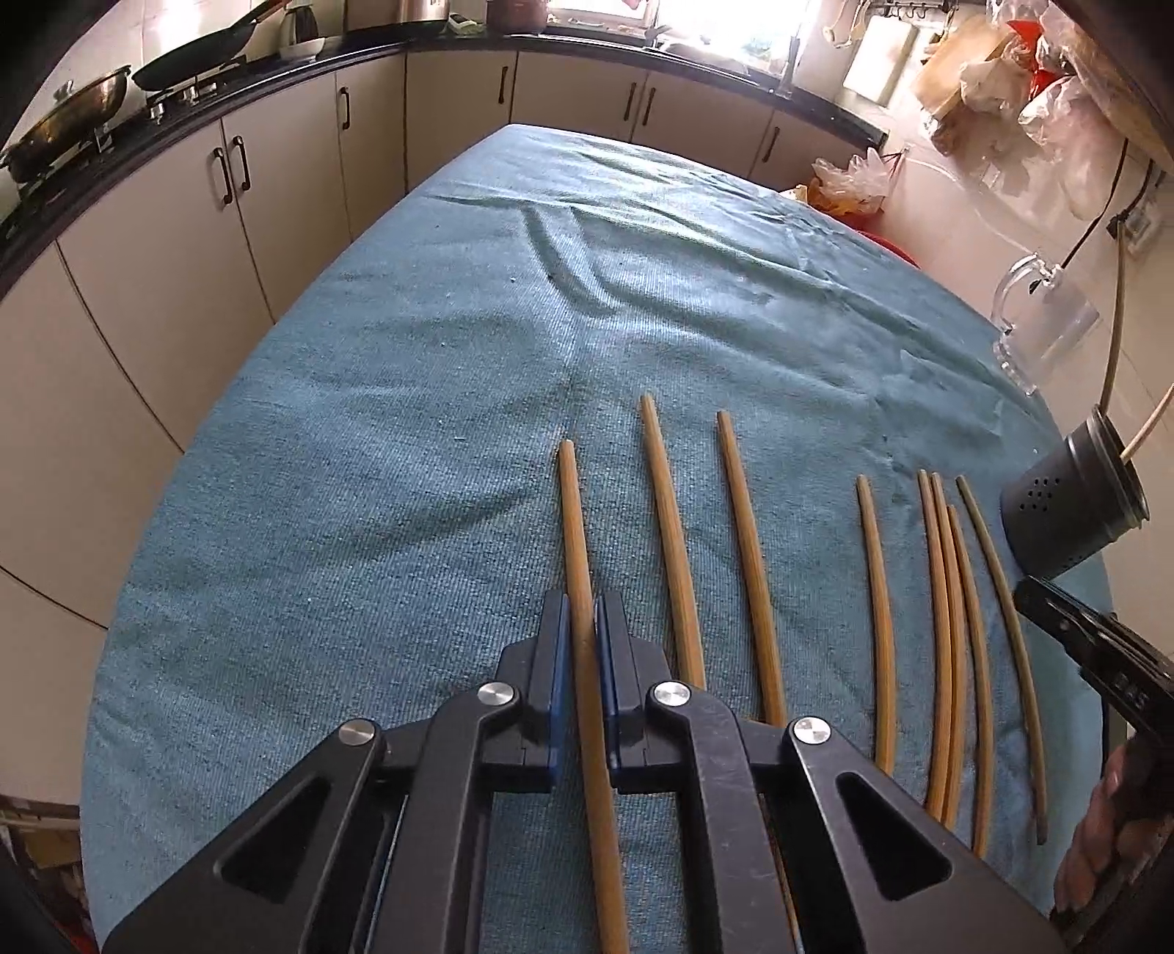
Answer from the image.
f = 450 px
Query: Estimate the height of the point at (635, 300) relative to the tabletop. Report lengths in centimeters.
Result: 0.0
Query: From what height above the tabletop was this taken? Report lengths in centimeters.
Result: 12.7
